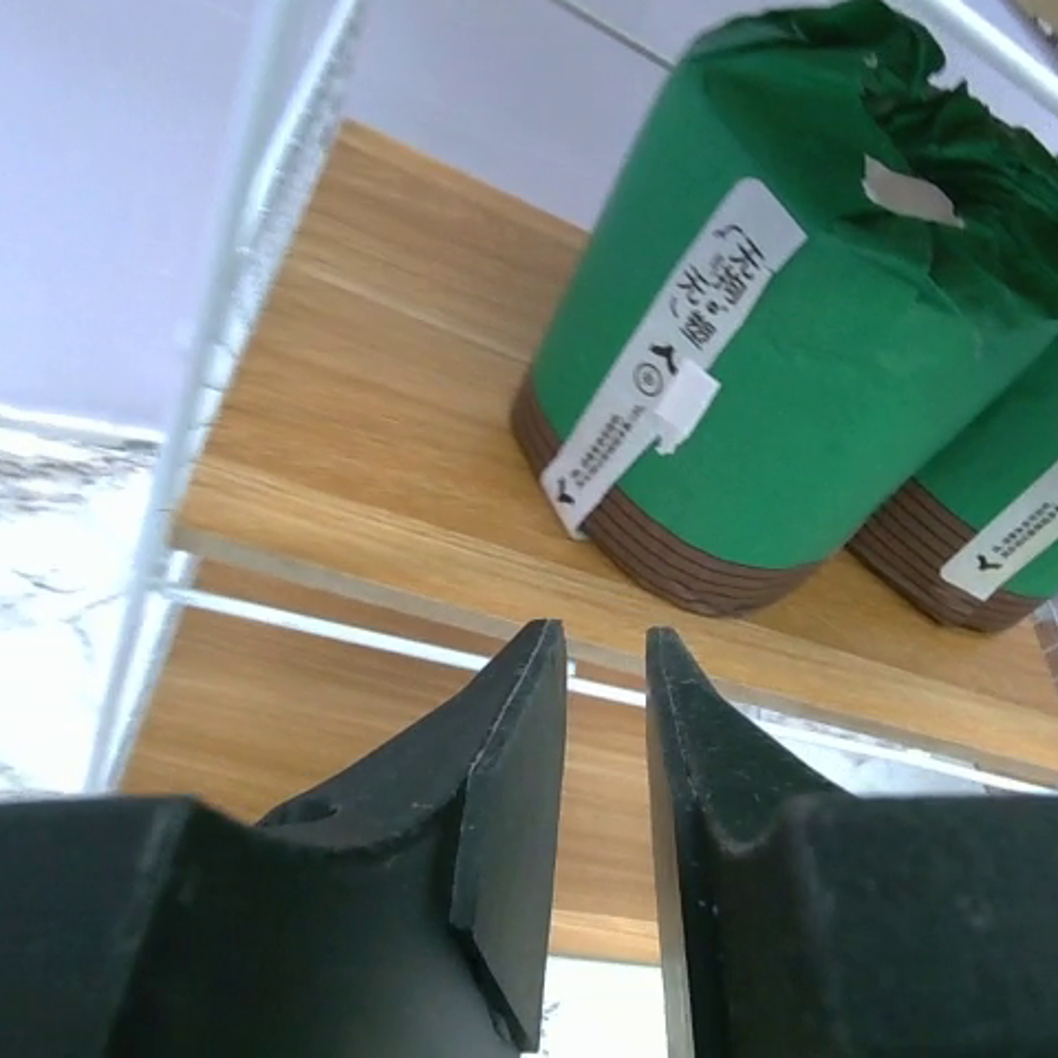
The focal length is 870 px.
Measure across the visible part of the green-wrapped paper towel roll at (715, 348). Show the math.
True span ≈ 14.5 cm
Edges: (555, 509), (968, 96)
Apparent span = √((968 − 555)² + (509 − 96)²) = 584 px
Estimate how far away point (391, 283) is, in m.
0.263
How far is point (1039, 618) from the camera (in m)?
0.330
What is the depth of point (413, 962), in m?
0.056
